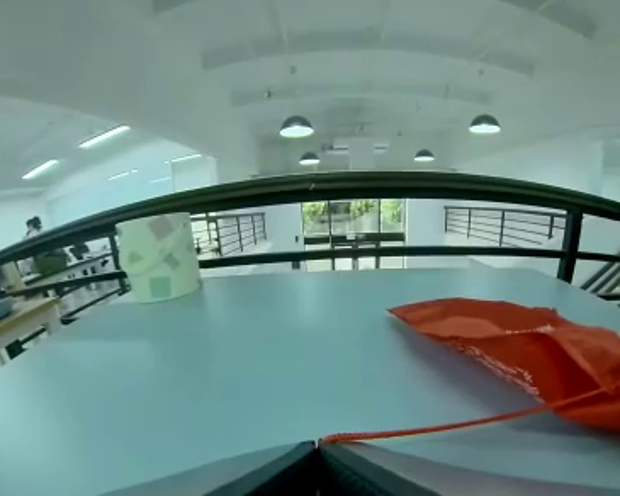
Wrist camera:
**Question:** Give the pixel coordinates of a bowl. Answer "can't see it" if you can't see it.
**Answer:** can't see it

